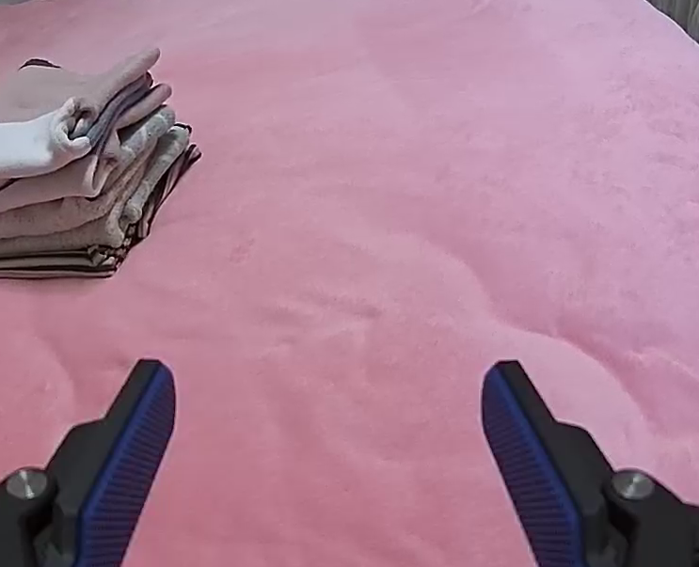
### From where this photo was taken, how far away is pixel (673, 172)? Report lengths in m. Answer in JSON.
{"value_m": 0.564}

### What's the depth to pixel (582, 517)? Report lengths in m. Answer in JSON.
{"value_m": 0.079}

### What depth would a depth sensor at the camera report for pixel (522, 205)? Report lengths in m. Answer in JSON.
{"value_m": 0.555}

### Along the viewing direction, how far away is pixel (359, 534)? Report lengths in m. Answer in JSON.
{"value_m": 0.338}

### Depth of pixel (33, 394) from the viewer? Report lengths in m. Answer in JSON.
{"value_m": 0.450}

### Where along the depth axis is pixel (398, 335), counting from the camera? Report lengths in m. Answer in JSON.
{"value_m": 0.456}

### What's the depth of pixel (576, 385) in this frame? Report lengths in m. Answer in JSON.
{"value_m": 0.401}

